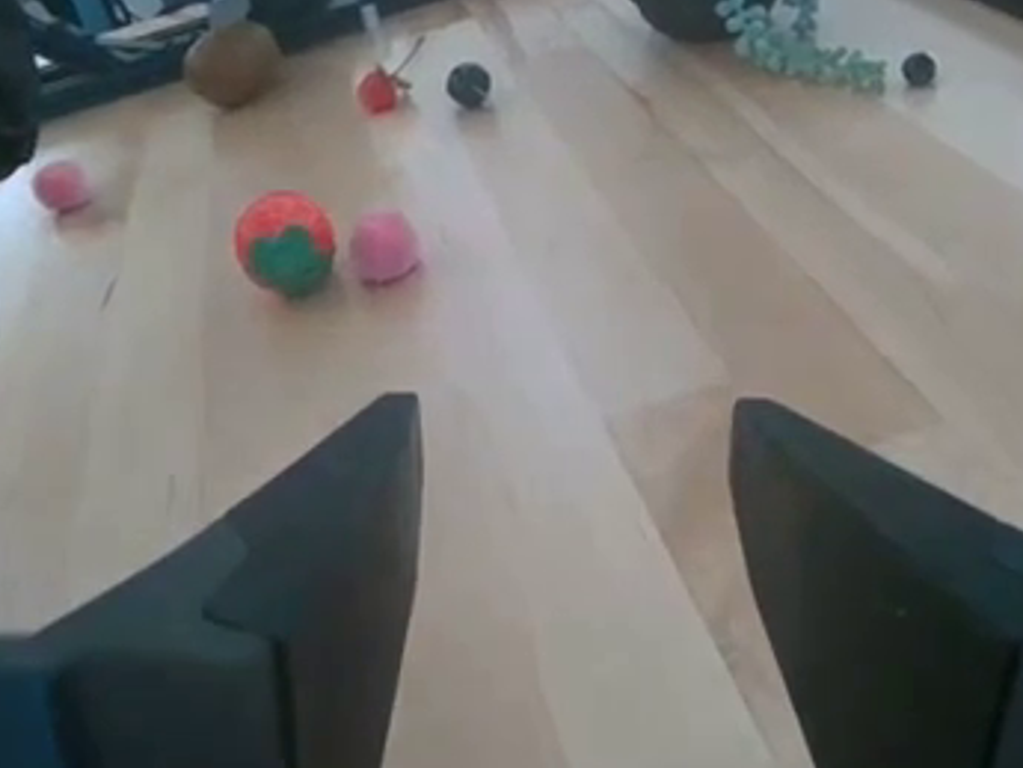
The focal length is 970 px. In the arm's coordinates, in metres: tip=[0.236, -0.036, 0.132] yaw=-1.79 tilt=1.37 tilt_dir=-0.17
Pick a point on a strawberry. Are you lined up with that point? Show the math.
Strawberry: at (286, 235)
Where the gripper would land if lowered vertically: below the image
Error right in the image: about -0.123 m
Error up in the image: about 0.269 m
Image right, in the arm's axes = (cos(yaw), sin(yaw)) = (cos(-1.79), sin(-1.79)) = (-0.217, -0.976)
Image up, in the arm's axes = (-sin(yaw), cos(yaw)) = (0.976, -0.217)
Move = error right * image right + error up * image up = -0.123 * (-0.217, -0.976) + 0.269 * (0.976, -0.217) = (0.289, 0.062) m
Target = tip + move = (0.236, -0.036) + (0.289, 0.062) = (0.525, 0.026) m
Distance to move = sqrt(0.289^2 + 0.062^2) = 0.296 m
Lined up (within 0.02 m)? 0.296 >= 0.02, so no
